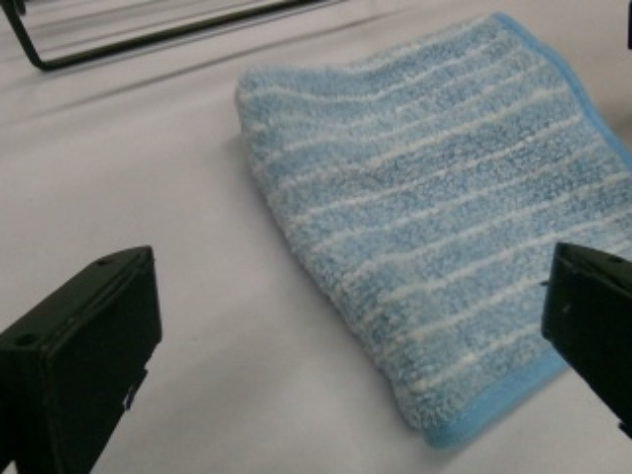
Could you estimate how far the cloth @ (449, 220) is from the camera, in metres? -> Roughly 0.158 metres.
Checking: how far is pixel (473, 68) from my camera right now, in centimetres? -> Roughly 19.3 centimetres.
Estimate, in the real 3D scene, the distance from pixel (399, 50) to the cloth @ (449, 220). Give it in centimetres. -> Roughly 8.8 centimetres.
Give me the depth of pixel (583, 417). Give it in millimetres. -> Roughly 147 millimetres.
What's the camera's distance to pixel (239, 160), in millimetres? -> Roughly 178 millimetres.
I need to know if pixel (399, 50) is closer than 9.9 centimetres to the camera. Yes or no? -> No.
